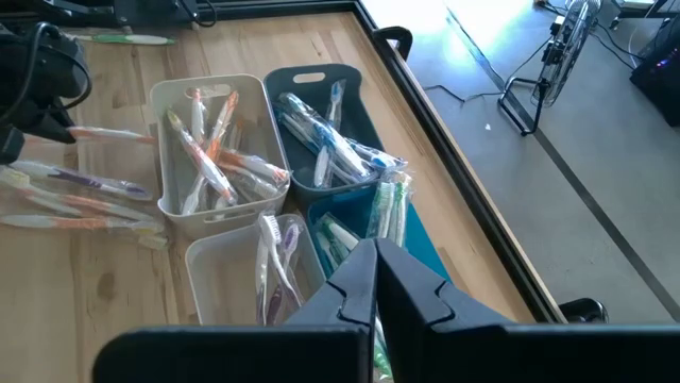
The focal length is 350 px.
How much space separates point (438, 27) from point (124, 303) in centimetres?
237.9

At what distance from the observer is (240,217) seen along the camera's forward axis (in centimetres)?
36.0

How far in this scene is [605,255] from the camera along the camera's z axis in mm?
1525

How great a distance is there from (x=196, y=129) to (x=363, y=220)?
0.795 ft

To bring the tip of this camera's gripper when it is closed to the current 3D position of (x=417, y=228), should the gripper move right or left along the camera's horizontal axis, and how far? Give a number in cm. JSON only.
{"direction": "right", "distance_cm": 7.1}

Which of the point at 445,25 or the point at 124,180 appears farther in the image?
the point at 445,25

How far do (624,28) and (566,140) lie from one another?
1.580 metres

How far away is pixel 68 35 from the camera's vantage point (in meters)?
0.531

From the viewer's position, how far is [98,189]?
16.38 inches

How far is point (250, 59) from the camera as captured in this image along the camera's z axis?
23.14 inches

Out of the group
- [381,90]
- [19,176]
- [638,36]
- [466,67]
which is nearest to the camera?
[19,176]

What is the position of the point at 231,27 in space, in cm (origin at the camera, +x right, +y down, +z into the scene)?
(-21.0, -29.7, 62.0)

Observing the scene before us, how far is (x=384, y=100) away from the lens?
592 mm

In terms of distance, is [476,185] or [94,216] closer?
[94,216]

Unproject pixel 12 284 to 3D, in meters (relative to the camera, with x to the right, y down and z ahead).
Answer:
(-0.348, 0.097, 0.353)

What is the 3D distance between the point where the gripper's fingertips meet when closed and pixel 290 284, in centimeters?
26.1

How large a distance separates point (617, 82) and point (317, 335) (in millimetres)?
2958

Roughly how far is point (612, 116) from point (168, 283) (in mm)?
2528

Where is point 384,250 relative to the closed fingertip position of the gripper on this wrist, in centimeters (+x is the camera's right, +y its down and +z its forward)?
(0.0, -0.2, -1.6)

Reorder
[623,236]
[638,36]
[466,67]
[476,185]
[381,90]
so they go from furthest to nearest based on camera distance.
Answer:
1. [638,36]
2. [466,67]
3. [623,236]
4. [381,90]
5. [476,185]

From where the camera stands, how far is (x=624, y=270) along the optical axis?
1.500 metres

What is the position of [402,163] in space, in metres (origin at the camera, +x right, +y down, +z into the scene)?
(0.068, -0.034, 0.421)

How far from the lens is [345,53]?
63.8cm

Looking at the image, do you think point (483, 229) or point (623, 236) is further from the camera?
point (623, 236)

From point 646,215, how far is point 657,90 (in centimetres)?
104.3

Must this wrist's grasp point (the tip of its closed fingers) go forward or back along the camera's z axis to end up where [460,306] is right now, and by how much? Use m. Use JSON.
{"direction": "back", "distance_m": 0.046}

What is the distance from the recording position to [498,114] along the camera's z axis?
1.894 m
